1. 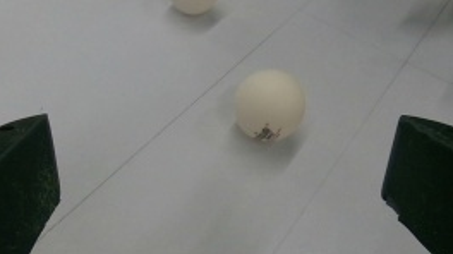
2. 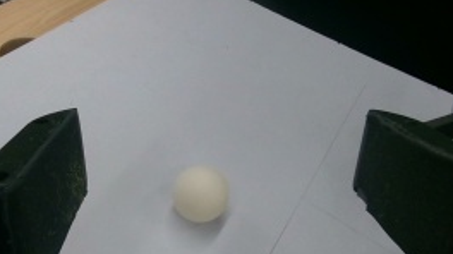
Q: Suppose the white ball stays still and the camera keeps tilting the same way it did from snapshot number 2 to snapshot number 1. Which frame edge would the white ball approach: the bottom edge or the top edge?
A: the top edge
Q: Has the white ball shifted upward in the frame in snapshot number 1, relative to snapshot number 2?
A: yes
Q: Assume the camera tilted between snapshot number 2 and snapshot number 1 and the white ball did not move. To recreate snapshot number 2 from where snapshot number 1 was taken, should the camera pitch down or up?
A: up
